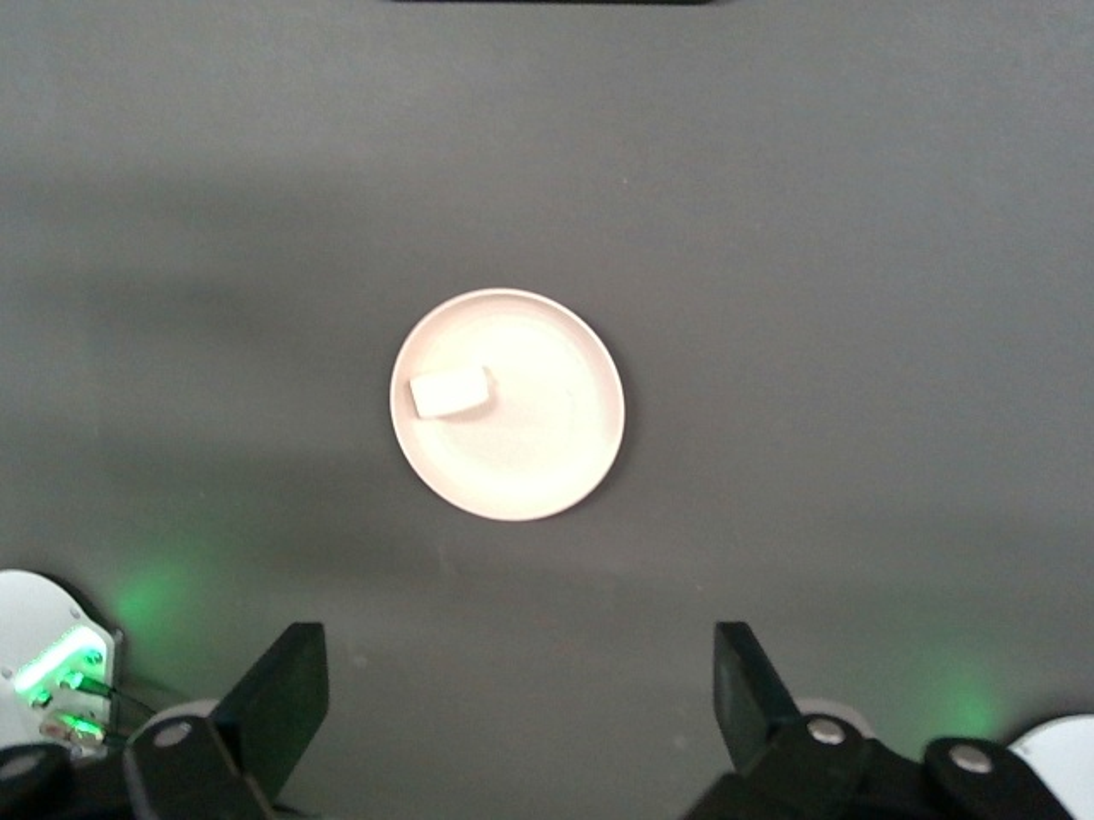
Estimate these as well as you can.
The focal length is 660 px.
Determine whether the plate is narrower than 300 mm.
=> Yes
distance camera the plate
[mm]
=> 564 mm
